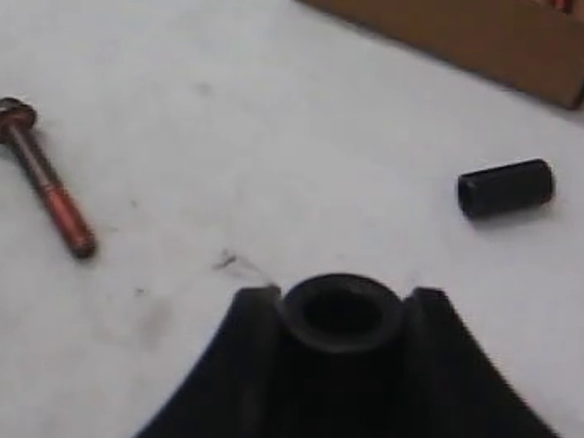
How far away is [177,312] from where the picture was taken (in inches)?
11.37

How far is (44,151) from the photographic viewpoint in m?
0.326

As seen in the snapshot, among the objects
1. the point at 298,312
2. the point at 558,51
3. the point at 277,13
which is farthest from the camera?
the point at 277,13

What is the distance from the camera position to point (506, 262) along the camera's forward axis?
0.304 metres

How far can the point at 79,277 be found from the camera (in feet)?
0.970

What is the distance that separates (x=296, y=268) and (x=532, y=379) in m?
0.091

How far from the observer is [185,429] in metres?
0.081

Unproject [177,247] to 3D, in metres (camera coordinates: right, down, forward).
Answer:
(-0.043, 0.010, 0.304)

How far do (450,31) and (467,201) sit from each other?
0.084m

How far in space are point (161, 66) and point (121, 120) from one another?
0.112 ft

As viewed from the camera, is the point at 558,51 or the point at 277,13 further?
the point at 277,13

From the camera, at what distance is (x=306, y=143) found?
0.332 metres

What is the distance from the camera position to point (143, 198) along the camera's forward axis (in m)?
0.315

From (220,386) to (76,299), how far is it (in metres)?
0.213

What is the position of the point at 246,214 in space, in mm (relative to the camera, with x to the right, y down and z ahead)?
(-18, -2, 312)

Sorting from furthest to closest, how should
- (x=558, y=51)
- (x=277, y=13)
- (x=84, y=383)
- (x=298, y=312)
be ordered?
(x=277, y=13) > (x=558, y=51) > (x=84, y=383) > (x=298, y=312)

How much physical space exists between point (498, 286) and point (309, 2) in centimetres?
16.5

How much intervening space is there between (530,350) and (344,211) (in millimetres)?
86

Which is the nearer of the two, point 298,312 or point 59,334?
point 298,312

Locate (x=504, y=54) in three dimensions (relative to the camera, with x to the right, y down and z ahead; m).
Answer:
(0.092, -0.071, 0.336)

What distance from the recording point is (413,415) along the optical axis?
0.311 ft

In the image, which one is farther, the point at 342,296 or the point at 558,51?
the point at 558,51

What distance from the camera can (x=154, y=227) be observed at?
12.11 inches
